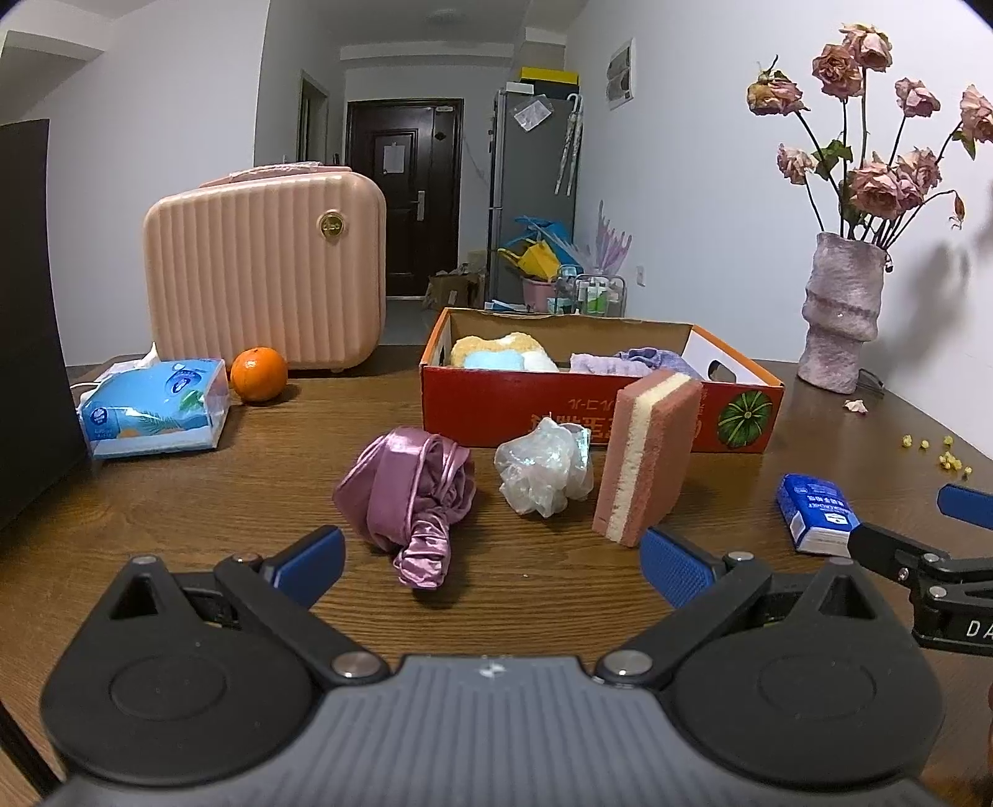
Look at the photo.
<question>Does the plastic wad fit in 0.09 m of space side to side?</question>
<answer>Yes.</answer>
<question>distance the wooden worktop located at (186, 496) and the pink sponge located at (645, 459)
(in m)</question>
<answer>About 0.325 m.</answer>
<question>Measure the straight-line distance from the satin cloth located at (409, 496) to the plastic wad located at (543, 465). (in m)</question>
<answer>About 0.086 m.</answer>
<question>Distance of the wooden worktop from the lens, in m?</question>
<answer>About 0.295 m.</answer>
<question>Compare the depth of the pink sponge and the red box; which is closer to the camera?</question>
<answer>The pink sponge.</answer>
